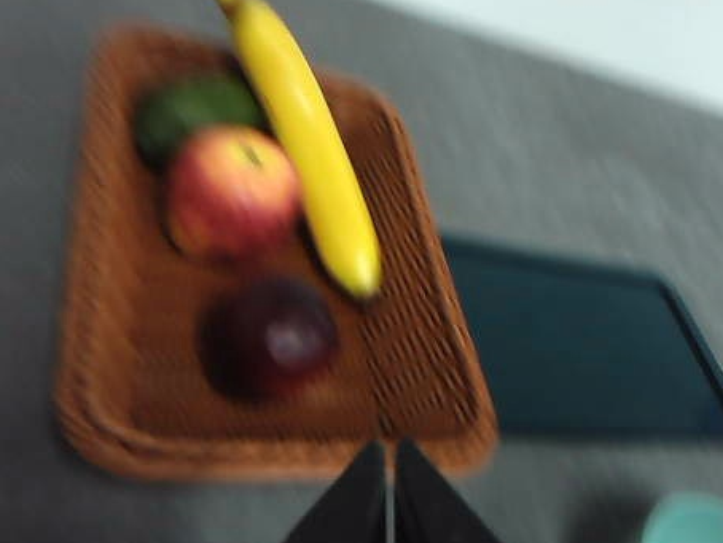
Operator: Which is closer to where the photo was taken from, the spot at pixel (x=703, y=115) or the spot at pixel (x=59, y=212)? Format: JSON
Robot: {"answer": "spot at pixel (x=59, y=212)"}
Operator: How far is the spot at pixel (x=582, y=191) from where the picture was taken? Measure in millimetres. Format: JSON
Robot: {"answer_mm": 658}
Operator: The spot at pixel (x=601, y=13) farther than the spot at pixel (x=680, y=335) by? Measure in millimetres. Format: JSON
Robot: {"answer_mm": 243}
